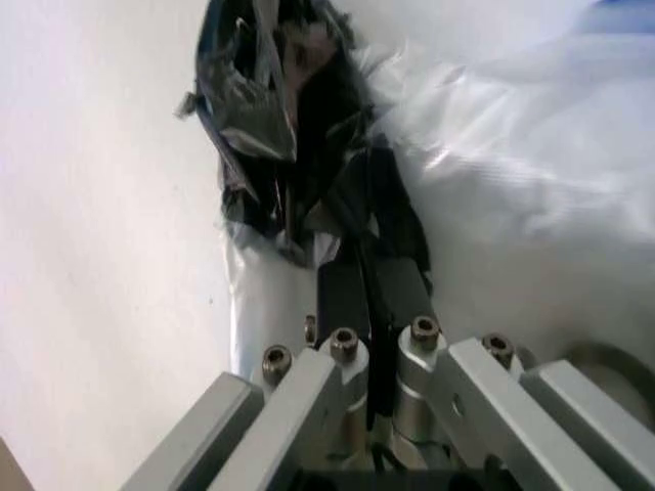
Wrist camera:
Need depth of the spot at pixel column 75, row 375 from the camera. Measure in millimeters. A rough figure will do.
382

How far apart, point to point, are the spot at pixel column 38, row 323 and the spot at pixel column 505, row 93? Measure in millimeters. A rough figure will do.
496

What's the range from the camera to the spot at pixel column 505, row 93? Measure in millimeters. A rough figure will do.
119

